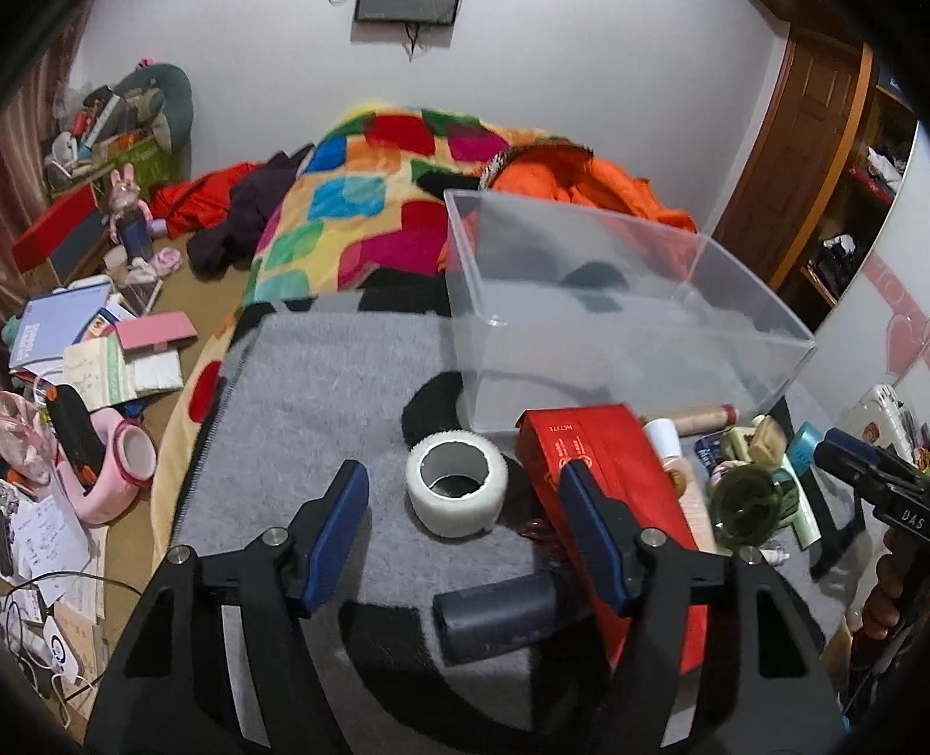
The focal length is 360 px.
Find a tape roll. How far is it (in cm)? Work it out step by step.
Location: (457, 473)
Endpoints: (456, 430), (456, 538)
Span in pixels = 538 - 430 = 108 px
Real span ~ 4.3 cm
Depth = focal length * real span / span in pixels = 360 * 4.3 / 108 = 14.3 cm
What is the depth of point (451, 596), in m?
0.100
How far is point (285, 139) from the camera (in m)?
1.203
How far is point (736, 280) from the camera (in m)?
0.243
